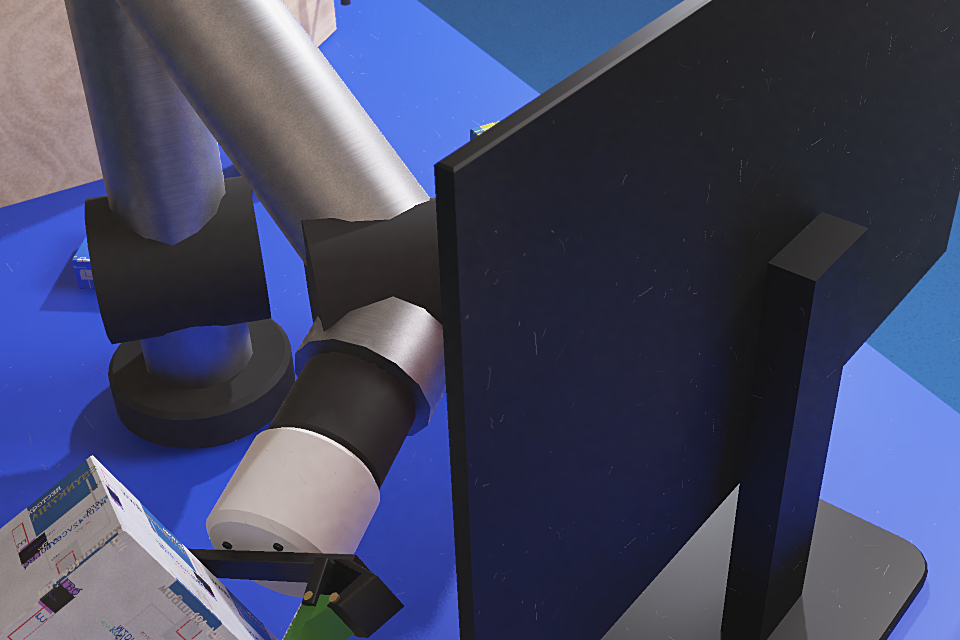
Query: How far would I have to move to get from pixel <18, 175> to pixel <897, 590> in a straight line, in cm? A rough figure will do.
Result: 83cm
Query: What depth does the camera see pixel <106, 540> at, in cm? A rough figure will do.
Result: 51cm
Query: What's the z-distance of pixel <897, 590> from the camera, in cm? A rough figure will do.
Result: 82cm
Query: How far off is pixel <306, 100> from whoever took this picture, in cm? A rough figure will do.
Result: 72cm
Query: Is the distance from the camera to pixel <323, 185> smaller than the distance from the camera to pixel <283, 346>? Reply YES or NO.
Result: YES
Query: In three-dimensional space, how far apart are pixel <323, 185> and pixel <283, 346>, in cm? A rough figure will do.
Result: 30cm
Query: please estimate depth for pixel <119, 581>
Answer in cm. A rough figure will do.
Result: 52cm
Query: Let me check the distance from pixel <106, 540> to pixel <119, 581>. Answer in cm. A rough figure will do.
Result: 2cm
